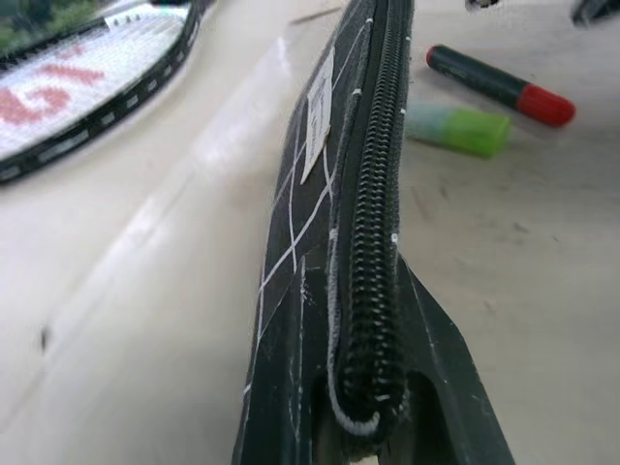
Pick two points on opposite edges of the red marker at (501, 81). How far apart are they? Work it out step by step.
Actual size ~ 1.6 cm
Endpoints: (494, 98), (505, 73)
Size in the image = sqrt((505 - 494)**2 + (98 - 73)**2) = 27 px
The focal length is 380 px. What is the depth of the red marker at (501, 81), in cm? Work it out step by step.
Distance from the camera = focal length * actual size / size in the image = 380 * 1.6 / 27 = 22.5 cm
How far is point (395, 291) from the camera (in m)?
0.06
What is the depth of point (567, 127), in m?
0.21
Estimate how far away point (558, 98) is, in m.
0.21
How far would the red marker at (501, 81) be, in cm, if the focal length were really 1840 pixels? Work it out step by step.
Distance from the camera = focal length * actual size / size in the image = 1840 * 1.6 / 27 = 109.0 cm
